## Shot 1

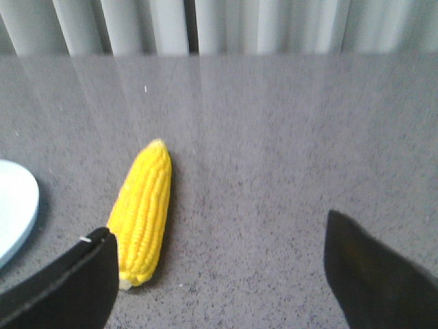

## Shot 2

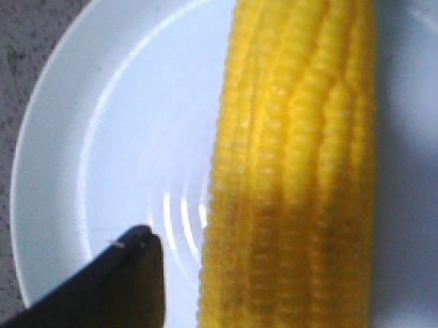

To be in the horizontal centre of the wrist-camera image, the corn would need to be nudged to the left.
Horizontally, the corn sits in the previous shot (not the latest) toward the left.
